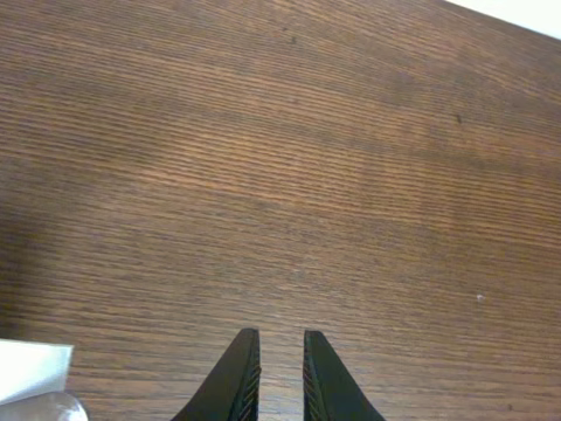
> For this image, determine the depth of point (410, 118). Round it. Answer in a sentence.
That's 22 centimetres.
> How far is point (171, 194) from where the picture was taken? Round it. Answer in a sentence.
That's 18 centimetres.
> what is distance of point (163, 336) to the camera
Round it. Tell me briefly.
Roughly 17 centimetres from the viewpoint.
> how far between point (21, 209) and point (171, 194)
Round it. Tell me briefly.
Somewhere around 6 centimetres.
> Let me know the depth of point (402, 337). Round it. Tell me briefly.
Around 20 centimetres.
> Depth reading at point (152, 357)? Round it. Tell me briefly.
About 17 centimetres from the camera.
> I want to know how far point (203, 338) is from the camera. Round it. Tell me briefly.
Approximately 18 centimetres.
